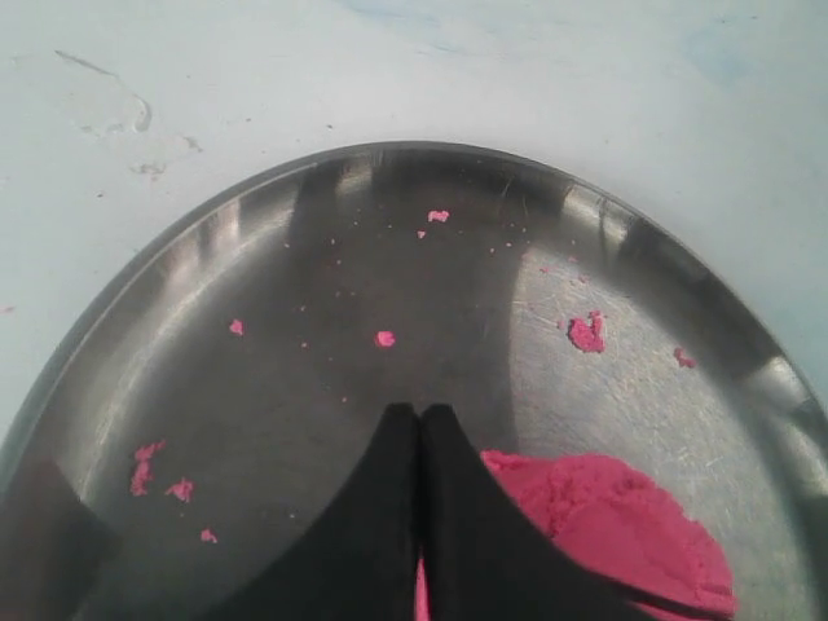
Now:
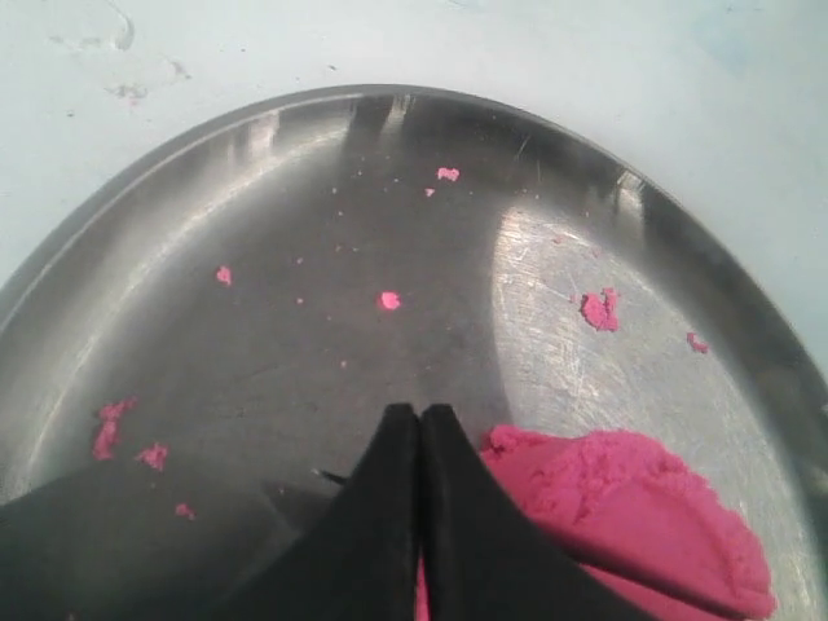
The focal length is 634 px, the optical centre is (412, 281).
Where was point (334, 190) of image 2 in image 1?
[332, 241]
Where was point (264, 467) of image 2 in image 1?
[276, 495]
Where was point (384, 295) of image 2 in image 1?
[380, 334]
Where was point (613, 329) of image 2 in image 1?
[600, 350]
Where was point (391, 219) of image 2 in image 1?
[386, 263]
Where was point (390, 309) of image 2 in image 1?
[385, 347]
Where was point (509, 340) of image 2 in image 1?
[498, 368]
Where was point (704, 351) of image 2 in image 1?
[691, 365]
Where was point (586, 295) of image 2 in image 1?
[573, 320]
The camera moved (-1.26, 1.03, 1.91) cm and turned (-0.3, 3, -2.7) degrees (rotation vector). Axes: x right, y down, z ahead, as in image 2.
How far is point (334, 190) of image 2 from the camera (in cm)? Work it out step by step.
In image 1: (332, 241)
Lens distortion: small
Corrected for the turn = (332, 241) rotated by (0.3, -3, 2.7) degrees = (300, 233)
Disparity in y = 233 − 190 = 43 px
Pixels from centre = 233 − 281 = -48 px
Depth = (focal length × move down − pixels from centre × move ahead) / disparity = (634 × 1.03 − (-48) × 1.91) / 43 = (653.02 − (-91.68)) / 43 = 744.7 / 43 = 17.3 cm
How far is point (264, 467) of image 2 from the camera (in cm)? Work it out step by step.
In image 1: (276, 495)
Lens distortion: small
Corrected for the turn = (276, 495) rotated by (0.3, -3, 2.7) degrees = (231, 487)
Disparity in x = 231 − 264 = -33 px
Pixels from centre = 231 − 412 = -181 px
Depth = (focal length × move right − pixels from centre × move ahead) / disparity = (634 × (-1.26) − (-181) × 1.91) / (-33) = (-798.84 − (-345.71)) / (-33) = -453.13 / (-33) = 13.7 cm
